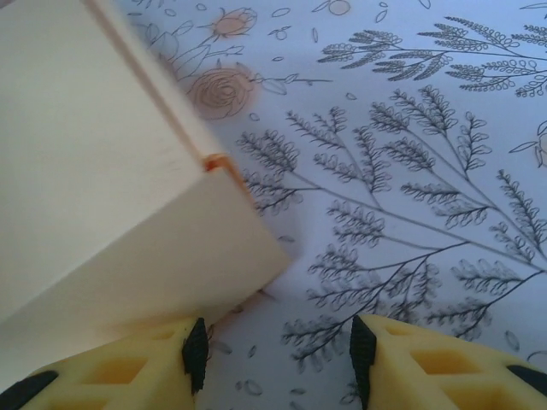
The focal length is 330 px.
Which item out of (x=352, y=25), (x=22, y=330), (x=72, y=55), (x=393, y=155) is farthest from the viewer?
(x=352, y=25)

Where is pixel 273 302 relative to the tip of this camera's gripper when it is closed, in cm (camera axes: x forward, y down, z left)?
(0.9, -0.5, 0.2)

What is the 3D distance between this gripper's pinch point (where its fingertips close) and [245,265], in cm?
2.1

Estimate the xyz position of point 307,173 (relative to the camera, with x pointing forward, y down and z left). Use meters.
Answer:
(0.117, -0.011, -0.011)

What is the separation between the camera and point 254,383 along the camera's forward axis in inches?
3.73

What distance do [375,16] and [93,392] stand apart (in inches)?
6.21

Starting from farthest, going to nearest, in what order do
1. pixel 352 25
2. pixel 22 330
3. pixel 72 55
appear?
pixel 352 25 → pixel 72 55 → pixel 22 330

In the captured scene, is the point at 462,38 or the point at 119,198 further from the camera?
the point at 462,38

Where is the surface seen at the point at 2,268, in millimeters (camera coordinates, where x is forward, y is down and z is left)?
(68, 13, 57)

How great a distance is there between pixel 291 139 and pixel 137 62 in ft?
0.189

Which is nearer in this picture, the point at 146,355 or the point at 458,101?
the point at 146,355

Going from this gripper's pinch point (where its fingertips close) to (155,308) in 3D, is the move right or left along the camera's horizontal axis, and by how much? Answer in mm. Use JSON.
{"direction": "left", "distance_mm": 31}

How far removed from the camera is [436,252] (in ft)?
0.331

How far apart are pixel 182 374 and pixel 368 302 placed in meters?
0.055

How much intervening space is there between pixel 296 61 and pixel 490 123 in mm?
76

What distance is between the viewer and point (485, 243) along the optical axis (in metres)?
0.100

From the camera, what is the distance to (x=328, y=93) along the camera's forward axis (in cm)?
12.9

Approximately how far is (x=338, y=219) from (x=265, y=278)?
0.101ft

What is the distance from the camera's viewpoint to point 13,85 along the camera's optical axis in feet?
0.300

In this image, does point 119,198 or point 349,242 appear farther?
point 349,242

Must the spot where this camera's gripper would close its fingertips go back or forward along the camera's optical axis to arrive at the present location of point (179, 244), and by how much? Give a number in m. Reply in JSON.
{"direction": "back", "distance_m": 0.017}

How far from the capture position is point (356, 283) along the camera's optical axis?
0.332 ft

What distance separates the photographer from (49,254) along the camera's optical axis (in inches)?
2.67

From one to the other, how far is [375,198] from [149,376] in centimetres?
8.2

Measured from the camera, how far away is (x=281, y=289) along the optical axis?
10.4cm

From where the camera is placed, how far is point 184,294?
0.280ft

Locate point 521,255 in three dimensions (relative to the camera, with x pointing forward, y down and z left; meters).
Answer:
(0.097, 0.015, -0.072)
